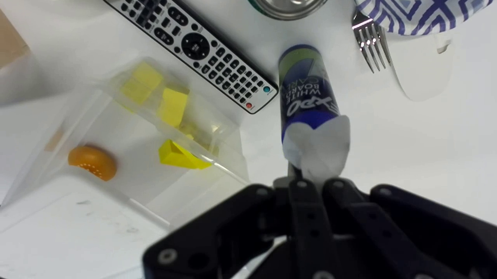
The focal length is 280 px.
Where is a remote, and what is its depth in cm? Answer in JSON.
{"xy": [164, 18], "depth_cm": 28.2}
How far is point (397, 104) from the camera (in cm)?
35.4
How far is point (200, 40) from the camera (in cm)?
29.4
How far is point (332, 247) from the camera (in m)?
0.081
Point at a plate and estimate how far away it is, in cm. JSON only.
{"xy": [409, 18], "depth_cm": 26.1}
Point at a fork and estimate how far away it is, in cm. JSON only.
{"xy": [368, 31], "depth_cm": 29.2}
